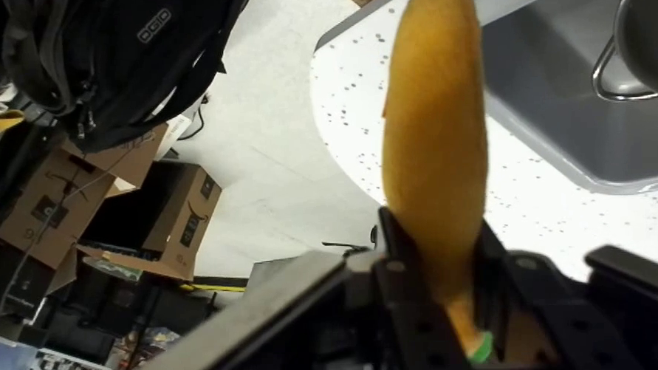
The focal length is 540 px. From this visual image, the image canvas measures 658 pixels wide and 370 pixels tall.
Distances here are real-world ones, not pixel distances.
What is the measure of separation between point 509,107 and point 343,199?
5.612ft

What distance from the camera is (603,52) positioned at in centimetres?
29.8

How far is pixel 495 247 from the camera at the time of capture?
5.40 inches

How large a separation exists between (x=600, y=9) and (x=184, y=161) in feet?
6.285

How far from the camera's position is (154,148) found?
151.1cm

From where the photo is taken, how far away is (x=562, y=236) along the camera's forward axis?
42.8 cm

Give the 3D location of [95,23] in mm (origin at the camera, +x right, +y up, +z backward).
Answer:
(-364, 253, -855)

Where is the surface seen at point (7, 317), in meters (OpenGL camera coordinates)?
(-0.680, -0.281, -1.166)

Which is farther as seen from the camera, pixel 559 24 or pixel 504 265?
pixel 559 24

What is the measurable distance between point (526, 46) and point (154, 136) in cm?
134.4

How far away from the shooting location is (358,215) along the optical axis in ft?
7.006

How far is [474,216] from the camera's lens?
140 mm

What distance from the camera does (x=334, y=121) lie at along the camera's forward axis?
37.4 cm

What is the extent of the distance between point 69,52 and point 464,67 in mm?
883

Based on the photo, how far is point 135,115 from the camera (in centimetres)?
90.0

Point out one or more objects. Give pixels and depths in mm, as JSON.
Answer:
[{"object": "grey rectangular sink", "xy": [611, 136], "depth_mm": 339}]

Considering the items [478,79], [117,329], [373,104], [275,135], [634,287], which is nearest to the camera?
[634,287]

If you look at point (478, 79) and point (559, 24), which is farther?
point (559, 24)
